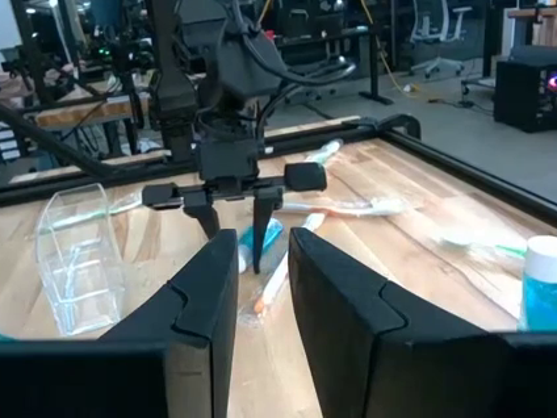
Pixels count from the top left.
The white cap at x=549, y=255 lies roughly 0.219 m from the fingertips.
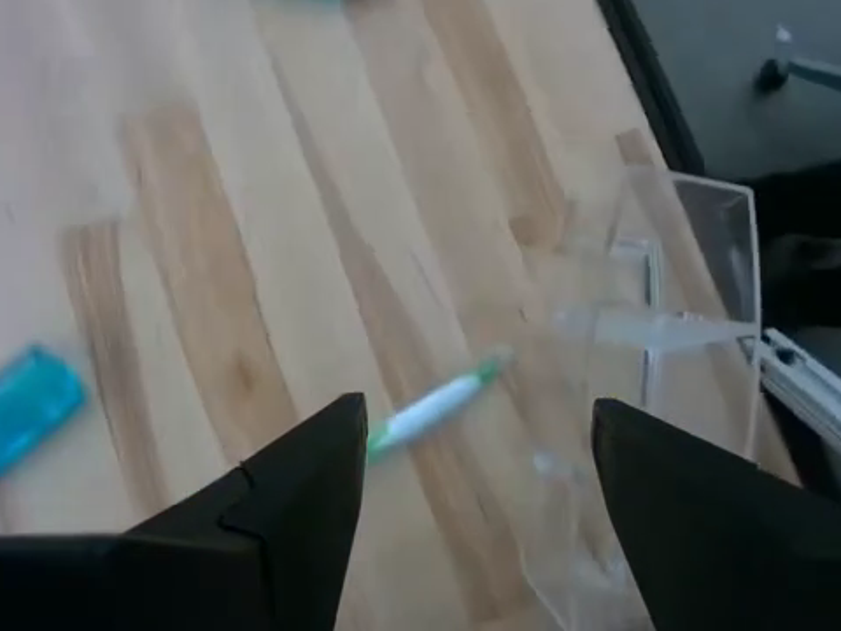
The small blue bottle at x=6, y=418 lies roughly 0.249 m from the fingertips.
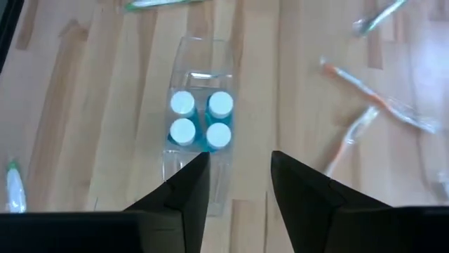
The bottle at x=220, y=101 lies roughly 0.116 m from the fingertips.
